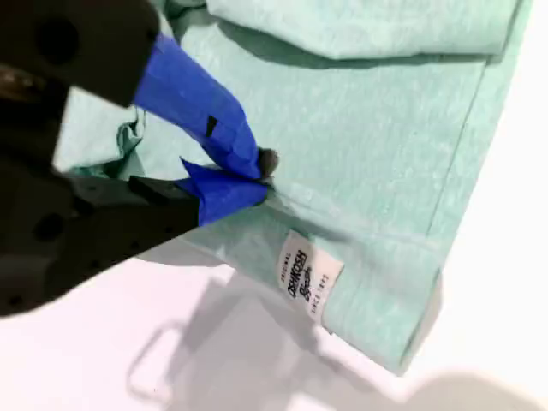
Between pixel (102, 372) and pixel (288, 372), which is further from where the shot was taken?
pixel (102, 372)
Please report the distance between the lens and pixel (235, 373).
~135mm
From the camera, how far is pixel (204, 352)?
~143mm
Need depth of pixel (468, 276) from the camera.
~102mm
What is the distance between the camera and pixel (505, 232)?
~100mm
